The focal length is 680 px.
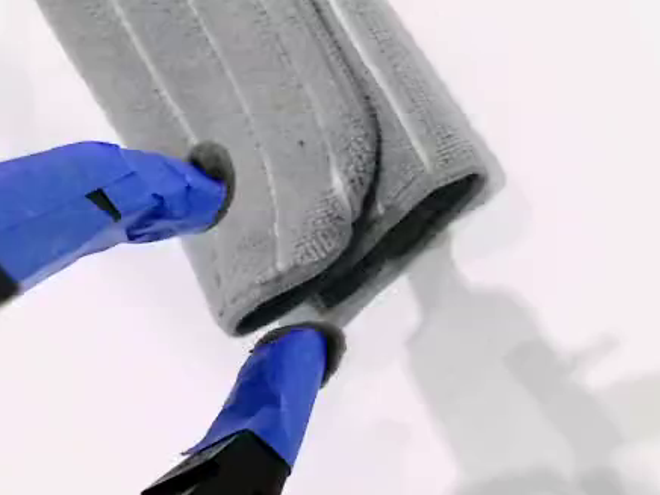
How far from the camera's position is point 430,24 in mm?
174

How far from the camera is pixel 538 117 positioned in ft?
0.54

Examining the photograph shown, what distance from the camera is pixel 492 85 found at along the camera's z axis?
168mm

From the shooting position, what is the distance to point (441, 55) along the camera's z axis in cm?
17.3

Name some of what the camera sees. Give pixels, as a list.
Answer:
- towel (221, 40)

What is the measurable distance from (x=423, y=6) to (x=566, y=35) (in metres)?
0.04

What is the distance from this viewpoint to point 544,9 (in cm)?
16.1

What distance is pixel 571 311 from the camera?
0.537ft

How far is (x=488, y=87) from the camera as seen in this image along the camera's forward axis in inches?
6.64

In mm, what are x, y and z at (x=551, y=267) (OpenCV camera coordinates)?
(54, 5, 165)

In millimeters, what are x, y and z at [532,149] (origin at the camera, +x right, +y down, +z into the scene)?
(49, -24, 165)

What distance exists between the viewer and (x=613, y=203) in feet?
0.52
